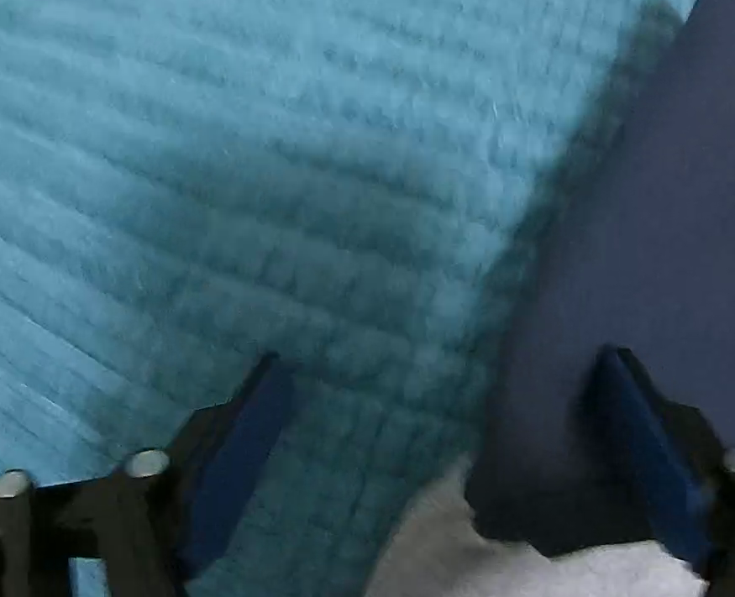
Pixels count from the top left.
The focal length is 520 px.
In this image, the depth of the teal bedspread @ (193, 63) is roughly 0.15 meters.
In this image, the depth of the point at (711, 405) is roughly 0.11 meters.
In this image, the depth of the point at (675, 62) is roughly 0.13 meters.
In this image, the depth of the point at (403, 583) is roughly 0.12 meters.
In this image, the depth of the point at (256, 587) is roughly 0.12 meters.
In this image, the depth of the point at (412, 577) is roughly 0.12 meters.
